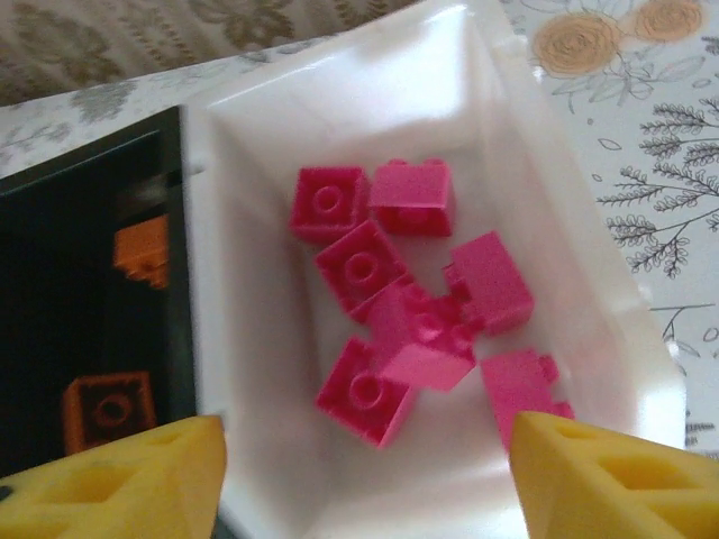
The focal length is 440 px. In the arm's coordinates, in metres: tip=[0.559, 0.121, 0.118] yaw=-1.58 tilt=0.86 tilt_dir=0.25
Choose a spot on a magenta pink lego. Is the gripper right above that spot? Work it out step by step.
Magenta pink lego: at (371, 404)
Going straight down, the gripper lands at: (433, 440)
Error right in the image ≈ -0.019 m
Error up in the image ≈ 0.013 m
Image right, in the arm's axes = (cos(yaw), sin(yaw)) = (cos(-1.58), sin(-1.58)) = (-0.009, -1.000)
Image up, in the arm's axes = (-sin(yaw), cos(yaw)) = (1.000, -0.009)
Move = error right · image right + error up · image up = -0.019 · (-0.009, -1.000) + 0.013 · (1.000, -0.009) = (0.013, 0.019) m
Goal = tip + move = (0.559, 0.121) + (0.013, 0.019) = (0.572, 0.140) m
Distance to move = √(0.013² + 0.019²) = 0.023 m
Lined up (within 0.02 m)? 0.023 ≥ 0.02, so no
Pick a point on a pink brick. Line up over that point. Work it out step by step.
Pink brick: at (412, 202)
Going straight down, the gripper lands at: (433, 440)
Error right in the image ≈ 0.003 m
Error up in the image ≈ 0.090 m
Image right, in the arm's axes = (cos(yaw), sin(yaw)) = (cos(-1.58), sin(-1.58)) = (-0.009, -1.000)
Image up, in the arm's axes = (-sin(yaw), cos(yaw)) = (1.000, -0.009)
Move = error right · image right + error up · image up = 0.003 · (-0.009, -1.000) + 0.090 · (1.000, -0.009) = (0.090, -0.004) m
Goal = tip + move = (0.559, 0.121) + (0.090, -0.004) = (0.649, 0.117) m
Distance to move = √(0.090² + (-0.004)²) = 0.090 m
Lined up already (within 0.02 m)? 0.090 ≥ 0.02, so no
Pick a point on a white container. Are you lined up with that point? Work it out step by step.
White container: at (430, 81)
Going straight down, the gripper lands at: (433, 440)
Error right in the image ≈ 0.017 m
Error up in the image ≈ 0.133 m
Image right, in the arm's axes = (cos(yaw), sin(yaw)) = (cos(-1.58), sin(-1.58)) = (-0.009, -1.000)
Image up, in the arm's axes = (-sin(yaw), cos(yaw)) = (1.000, -0.009)
Move = error right · image right + error up · image up = 0.017 · (-0.009, -1.000) + 0.133 · (1.000, -0.009) = (0.133, -0.018) m
Goal = tip + move = (0.559, 0.121) + (0.133, -0.018) = (0.692, 0.103) m
Distance to move = √(0.133² + (-0.018)²) = 0.134 m
Lined up (within 0.02 m)? 0.134 ≥ 0.02, so no
